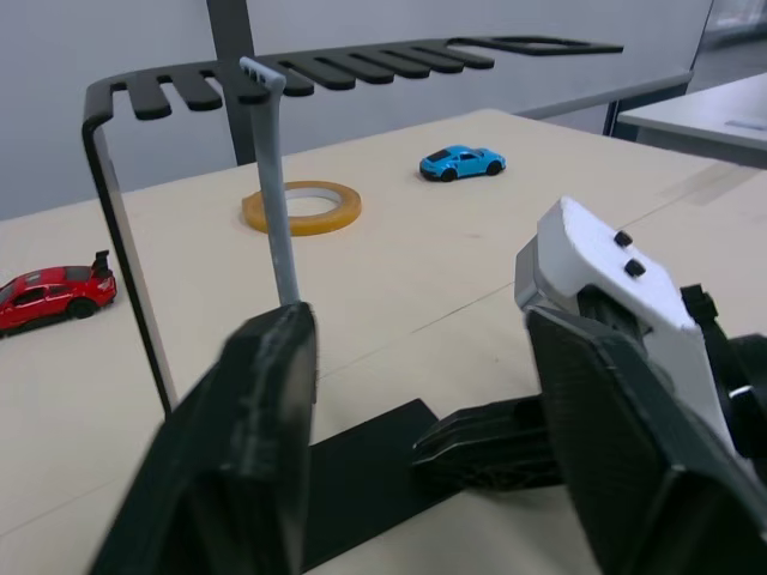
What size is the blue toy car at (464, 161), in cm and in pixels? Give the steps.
Physical size ≈ 9.8 cm
Endpoints: (419, 167), (501, 157)
Apparent size = sqrt((501 - 419)^2 + (167 - 157)^2) = 83 px
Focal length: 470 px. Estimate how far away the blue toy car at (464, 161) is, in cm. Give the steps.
Depth = focal length * physical size / apparent size = 470 * 9.8 / 83 = 55.5 cm
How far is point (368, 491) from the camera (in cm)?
20.6
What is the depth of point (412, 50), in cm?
13.4
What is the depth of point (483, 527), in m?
0.190
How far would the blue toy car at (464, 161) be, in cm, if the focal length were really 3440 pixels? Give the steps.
Depth = focal length * physical size / apparent size = 3440 * 9.8 / 83 = 406.2 cm
